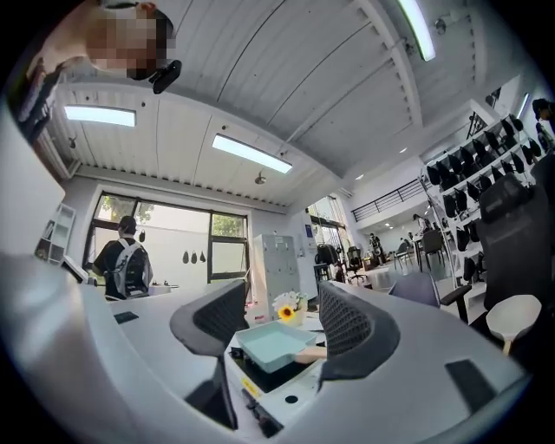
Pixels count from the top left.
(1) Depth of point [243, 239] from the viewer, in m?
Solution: Roughly 3.264 m from the viewpoint.
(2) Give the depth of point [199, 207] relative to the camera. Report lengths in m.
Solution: 2.873 m from the camera.
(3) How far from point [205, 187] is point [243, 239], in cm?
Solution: My estimate is 153.9 cm.
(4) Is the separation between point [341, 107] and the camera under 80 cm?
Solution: no
